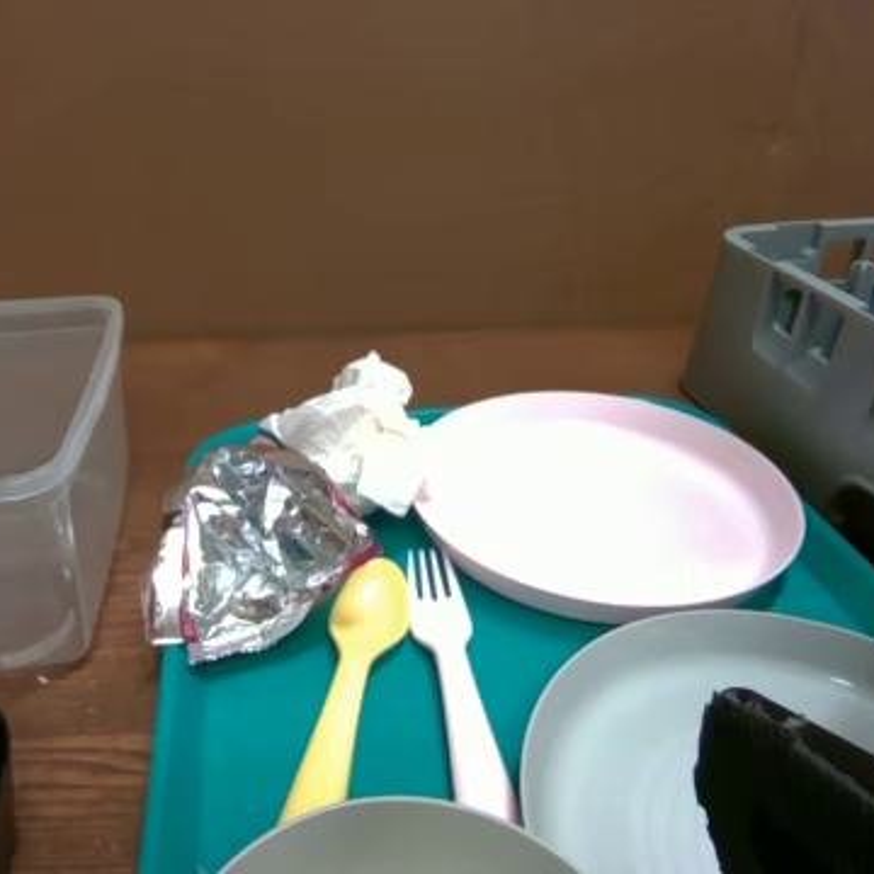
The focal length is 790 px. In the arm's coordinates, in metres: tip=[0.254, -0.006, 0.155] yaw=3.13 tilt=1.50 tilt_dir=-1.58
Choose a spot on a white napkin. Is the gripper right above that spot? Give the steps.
White napkin: at (350, 426)
Going straight down, the gripper lands: below the image
Error right in the image ≈ 0.008 m
Error up in the image ≈ 0.266 m
Image right, in the arm's axes = (cos(yaw), sin(yaw)) = (cos(3.13), sin(3.13)) = (-1.000, 0.012)
Image up, in the arm's axes = (-sin(yaw), cos(yaw)) = (-0.012, -1.000)
Move = error right × image right + error up × image up = 0.008 × (-1.000, 0.012) + 0.266 × (-0.012, -1.000) = (-0.011, -0.266) m
New position = tip + move = (0.254, -0.006) + (-0.011, -0.266) = (0.243, -0.272) m
Length of the move = √((-0.011)² + (-0.266)²) = 0.266 m
Lined up (within 0.02 m)? 0.266 ≥ 0.02, so no
